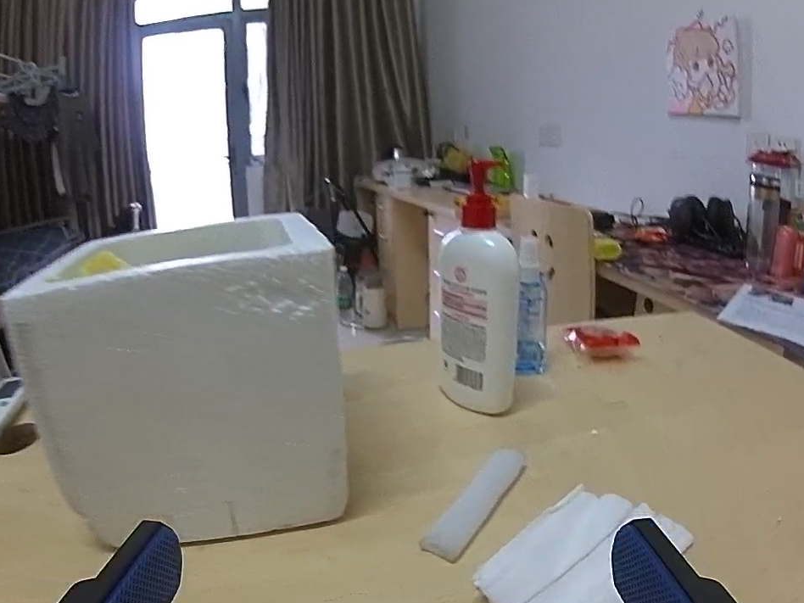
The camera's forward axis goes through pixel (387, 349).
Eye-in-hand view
Estimate the offset from the camera to the red packet in cm, expressed along x forward, y left, z up. 49.0, -20.4, 2.9
pos of the white foam roll relative to cam, x forward, y left, z up, in cm 29.8, -4.6, -7.7
how far is the white lotion pump bottle from the camera along each axis (x forward, y left, z up)? give three numbers in cm. 37.9, -6.1, 3.4
